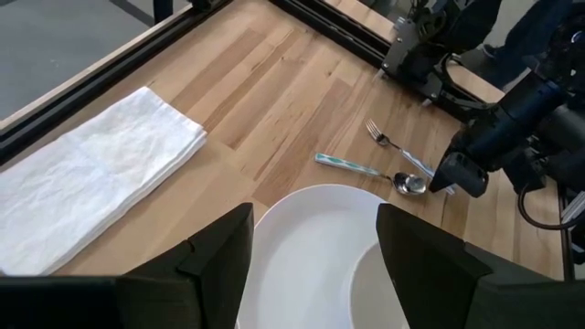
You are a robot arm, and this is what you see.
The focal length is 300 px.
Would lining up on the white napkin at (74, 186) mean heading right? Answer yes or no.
No
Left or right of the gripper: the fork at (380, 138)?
Right, that's it.
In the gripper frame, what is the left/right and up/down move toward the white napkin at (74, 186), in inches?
Go 9.8 inches left and 2.9 inches down.
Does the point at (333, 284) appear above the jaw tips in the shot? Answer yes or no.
No.
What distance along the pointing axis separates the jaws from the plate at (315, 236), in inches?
The plate at (315, 236) is 9.2 inches ahead.
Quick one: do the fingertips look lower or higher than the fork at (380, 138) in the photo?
In the photo, the fingertips appear lower than the fork at (380, 138).
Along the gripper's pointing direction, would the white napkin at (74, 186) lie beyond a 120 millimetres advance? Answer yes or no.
Yes
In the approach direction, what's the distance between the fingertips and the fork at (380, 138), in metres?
Something like 0.393 metres.
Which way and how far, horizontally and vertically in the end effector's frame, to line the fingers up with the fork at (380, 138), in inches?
It's 5.3 inches right and 2.7 inches down.
